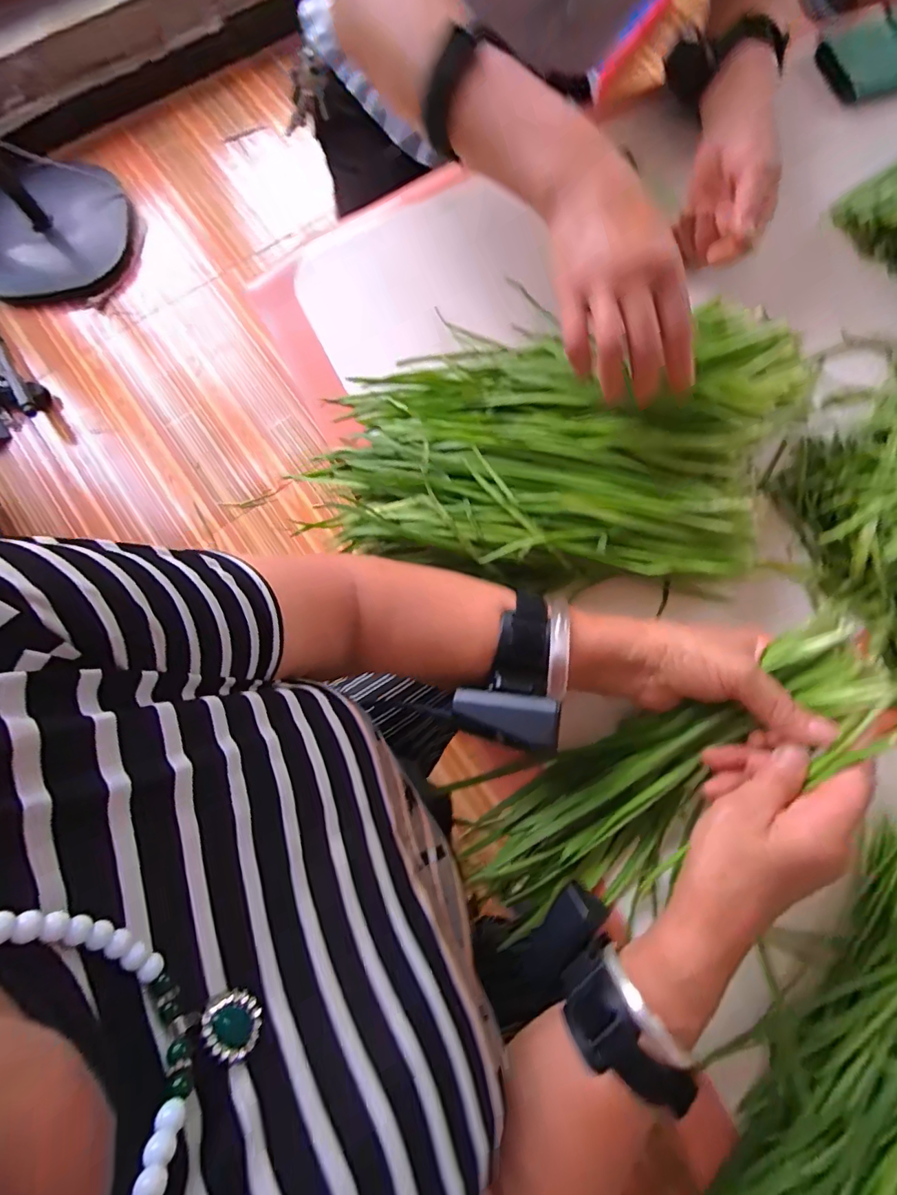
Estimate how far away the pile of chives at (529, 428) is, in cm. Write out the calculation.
Edge pixels: (303, 477), (803, 411)
Physical size: about 38.4 cm
Apparent size = sqrt((803 - 303)^2 + (477 - 411)^2) = 504 px
Focal length: about 500 px
Distance = focal length * physical size / apparent size = 500 * 38.4 / 504 = 38.1 cm
